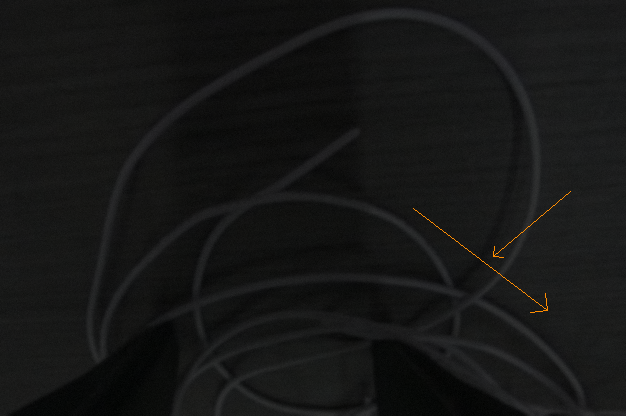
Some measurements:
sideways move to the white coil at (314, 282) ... 0.010 meters to the right
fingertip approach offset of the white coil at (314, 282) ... 0.006 meters
